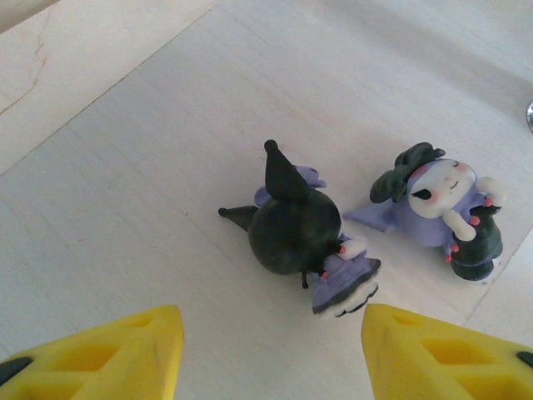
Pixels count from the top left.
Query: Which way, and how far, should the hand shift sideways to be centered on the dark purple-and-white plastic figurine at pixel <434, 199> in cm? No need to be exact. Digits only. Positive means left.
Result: -6
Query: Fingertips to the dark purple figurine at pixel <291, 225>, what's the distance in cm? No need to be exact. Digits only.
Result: 4
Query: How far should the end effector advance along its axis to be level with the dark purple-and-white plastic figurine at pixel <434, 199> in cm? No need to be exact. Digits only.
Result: 4
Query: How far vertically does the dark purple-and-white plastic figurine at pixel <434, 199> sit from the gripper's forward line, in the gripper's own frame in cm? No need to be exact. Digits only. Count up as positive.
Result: 2
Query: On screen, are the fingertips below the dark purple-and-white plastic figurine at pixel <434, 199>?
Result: yes
